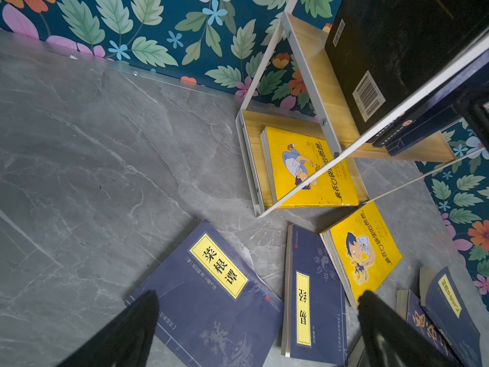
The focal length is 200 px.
Operator: Does the yellow book seen at [364, 254] fall short of being as far from the camera as the navy book seen at [219, 320]?
[A] no
[B] yes
Robot: [A]
Operator: From the camera's view, a person staring at the navy book seen at [219, 320] hears 'look at the yellow book seen at [364, 254]'. Which way do they turn, right or left?
[A] left
[B] right
Robot: [B]
Operator: In a mirrored copy of this image, which would be further right, the navy book seen at [219, 320] or the yellow book seen at [364, 254]?
[A] the yellow book
[B] the navy book
Robot: [B]
Operator: In top-left-origin pixel coordinates, is the y of the yellow book seen at [364, 254] minus the y of the navy book seen at [219, 320] positive or negative?
[A] negative
[B] positive
Robot: [A]
Operator: With two side-by-side cameras at this spot, which would have the bigger pixel offset between views: the navy book seen at [219, 320] or the yellow book seen at [364, 254]?
[A] the navy book
[B] the yellow book
Robot: [A]
